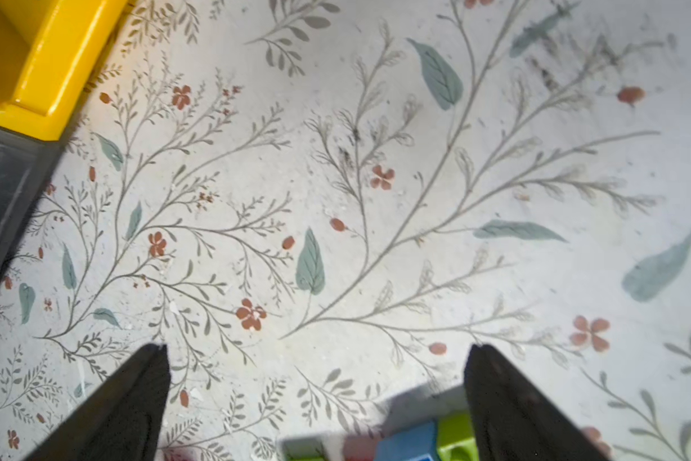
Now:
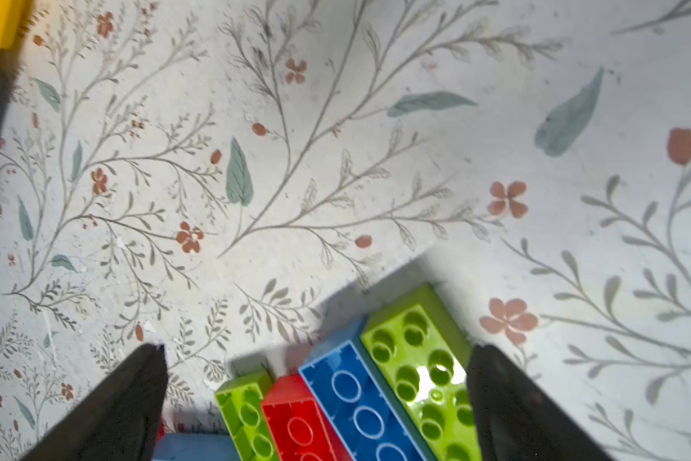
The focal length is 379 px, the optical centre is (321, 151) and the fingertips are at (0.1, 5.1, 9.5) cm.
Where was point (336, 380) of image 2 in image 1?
out of view
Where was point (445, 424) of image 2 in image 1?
out of view
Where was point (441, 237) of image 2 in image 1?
[519, 357]
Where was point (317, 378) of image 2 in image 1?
out of view
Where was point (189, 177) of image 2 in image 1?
[257, 257]
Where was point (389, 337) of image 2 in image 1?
[467, 455]
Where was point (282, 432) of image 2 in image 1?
out of view
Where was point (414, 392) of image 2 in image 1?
out of view
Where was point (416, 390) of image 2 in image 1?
out of view
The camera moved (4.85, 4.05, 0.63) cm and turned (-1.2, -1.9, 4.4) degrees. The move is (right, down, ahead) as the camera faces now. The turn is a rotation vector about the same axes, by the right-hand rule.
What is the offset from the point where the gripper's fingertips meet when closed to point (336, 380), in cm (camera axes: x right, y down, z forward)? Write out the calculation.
Same point in image 1: out of view, so can't triangulate
Estimated depth ≈ 16.4 cm
Right of the camera ≈ 0.6 cm
Down from the camera ≈ 9.3 cm
From the fingertips = (right, down, depth) − fingertips = (0.6, 9.3, 16.4) − (0.1, 5.1, 9.5) = (0.5, 4.2, 6.9) cm
Between the fingers? no
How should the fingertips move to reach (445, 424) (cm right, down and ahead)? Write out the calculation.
Same point in image 1: out of view, so can't triangulate
Estimated depth ≈ 14.8 cm
Right of the camera ≈ 4.9 cm
Down from the camera ≈ 10.0 cm
From the fingertips = (right, down, depth) − fingertips = (4.9, 10.0, 14.8) − (0.1, 5.1, 9.5) = (4.8, 4.9, 5.3) cm
Between the fingers? no
